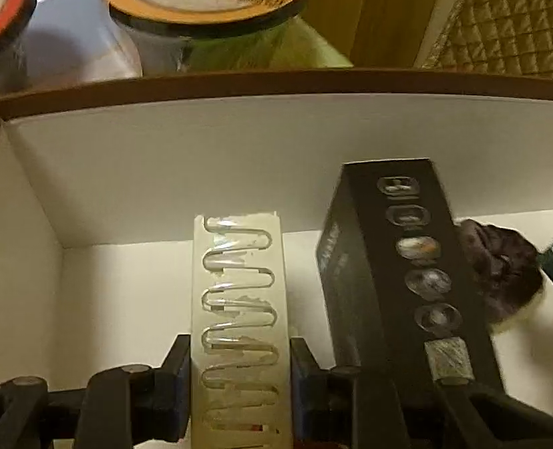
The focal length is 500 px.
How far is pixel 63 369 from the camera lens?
217 mm

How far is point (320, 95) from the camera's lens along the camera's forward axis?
0.627ft

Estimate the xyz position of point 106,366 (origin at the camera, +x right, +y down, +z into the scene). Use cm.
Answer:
(-8.2, 6.9, 22.5)

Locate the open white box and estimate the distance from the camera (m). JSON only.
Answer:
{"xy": [13, 197], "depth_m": 0.179}

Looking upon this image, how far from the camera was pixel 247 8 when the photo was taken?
0.817 ft

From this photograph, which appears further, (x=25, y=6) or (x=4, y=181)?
(x=25, y=6)

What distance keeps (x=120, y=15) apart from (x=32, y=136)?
4.09 inches

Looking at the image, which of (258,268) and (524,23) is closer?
(258,268)

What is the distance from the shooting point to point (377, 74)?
0.19 meters

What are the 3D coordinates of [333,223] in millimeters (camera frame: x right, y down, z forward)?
(26, -1, 229)

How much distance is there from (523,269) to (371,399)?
7.41 inches

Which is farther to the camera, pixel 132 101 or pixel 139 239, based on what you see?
pixel 139 239

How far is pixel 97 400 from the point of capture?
8.4cm

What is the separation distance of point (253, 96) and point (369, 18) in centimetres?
60.7

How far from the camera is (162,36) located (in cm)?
24.4

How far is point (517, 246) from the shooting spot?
24.6 centimetres

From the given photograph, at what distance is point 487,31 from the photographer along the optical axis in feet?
2.10

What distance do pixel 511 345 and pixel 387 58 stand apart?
685 mm
